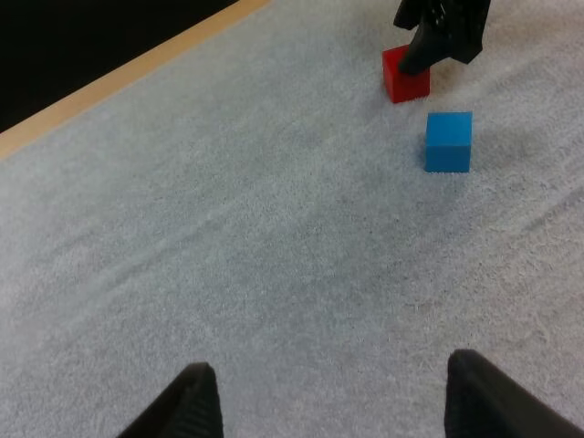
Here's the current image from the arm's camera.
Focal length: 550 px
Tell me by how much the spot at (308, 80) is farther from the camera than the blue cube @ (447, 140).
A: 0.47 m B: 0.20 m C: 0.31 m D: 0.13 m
D

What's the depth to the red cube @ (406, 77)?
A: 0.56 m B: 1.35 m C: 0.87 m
A

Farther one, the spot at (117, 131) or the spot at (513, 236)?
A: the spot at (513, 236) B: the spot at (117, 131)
B

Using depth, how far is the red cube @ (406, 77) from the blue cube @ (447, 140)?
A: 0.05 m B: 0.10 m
B

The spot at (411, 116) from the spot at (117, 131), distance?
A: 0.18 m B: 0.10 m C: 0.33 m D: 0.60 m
C

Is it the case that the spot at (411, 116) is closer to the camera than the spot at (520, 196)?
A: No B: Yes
A

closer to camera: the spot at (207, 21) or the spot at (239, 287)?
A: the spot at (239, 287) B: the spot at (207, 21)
A

